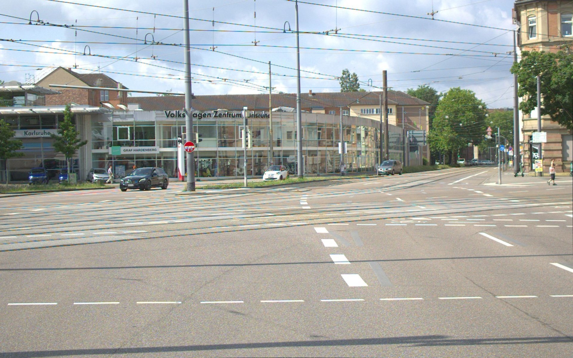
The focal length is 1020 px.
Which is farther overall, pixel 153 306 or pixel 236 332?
pixel 153 306

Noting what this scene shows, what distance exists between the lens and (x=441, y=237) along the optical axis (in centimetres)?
2125

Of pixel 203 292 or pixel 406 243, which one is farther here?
pixel 406 243

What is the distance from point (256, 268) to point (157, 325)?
5.62 m

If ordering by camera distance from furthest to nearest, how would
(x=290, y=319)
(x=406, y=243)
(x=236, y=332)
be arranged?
(x=406, y=243)
(x=290, y=319)
(x=236, y=332)

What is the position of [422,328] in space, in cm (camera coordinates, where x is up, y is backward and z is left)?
(-149, -999, -135)

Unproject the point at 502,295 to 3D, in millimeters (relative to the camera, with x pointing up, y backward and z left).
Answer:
(-1459, -12489, -2658)

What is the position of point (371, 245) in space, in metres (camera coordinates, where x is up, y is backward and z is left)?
(-1.34, -19.61, -1.67)

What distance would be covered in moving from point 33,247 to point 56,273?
14.5 ft

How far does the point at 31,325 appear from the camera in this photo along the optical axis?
10.0 metres

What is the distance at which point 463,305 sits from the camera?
38.4 feet

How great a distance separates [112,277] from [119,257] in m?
2.78

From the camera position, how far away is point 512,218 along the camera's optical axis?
26549 mm

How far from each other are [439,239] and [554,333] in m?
11.0

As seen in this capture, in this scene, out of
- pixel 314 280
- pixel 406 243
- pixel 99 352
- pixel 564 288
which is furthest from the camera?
pixel 406 243

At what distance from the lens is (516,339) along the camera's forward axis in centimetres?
922

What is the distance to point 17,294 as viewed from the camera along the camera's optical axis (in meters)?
12.4

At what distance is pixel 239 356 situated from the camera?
27.5ft

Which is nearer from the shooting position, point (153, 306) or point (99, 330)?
point (99, 330)

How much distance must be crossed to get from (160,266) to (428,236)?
734 cm

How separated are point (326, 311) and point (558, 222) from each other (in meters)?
15.8

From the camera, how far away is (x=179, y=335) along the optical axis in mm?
9491

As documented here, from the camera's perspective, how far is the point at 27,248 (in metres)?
18.6
